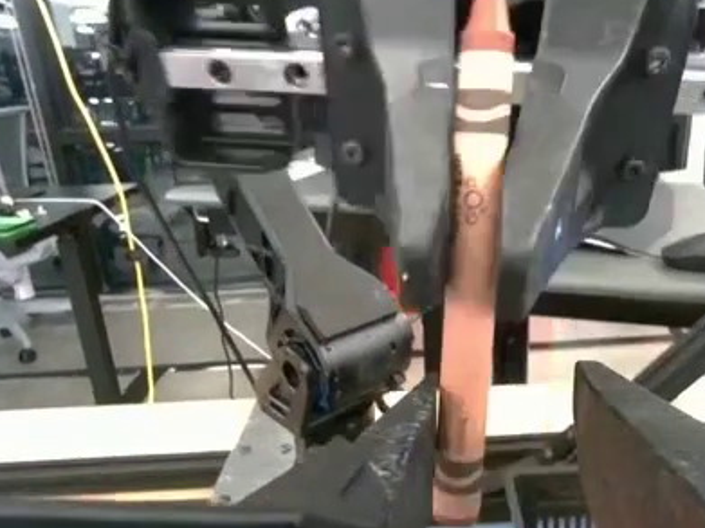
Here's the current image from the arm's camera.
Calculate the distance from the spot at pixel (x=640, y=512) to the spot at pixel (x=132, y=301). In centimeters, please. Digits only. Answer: 297.5
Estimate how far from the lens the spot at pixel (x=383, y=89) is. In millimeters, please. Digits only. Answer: 108
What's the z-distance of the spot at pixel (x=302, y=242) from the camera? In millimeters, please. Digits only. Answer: 376
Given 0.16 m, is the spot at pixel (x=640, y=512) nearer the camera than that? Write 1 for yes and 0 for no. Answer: 1
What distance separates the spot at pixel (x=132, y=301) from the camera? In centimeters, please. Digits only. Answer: 285.5
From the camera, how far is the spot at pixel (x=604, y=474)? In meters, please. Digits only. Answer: 0.082
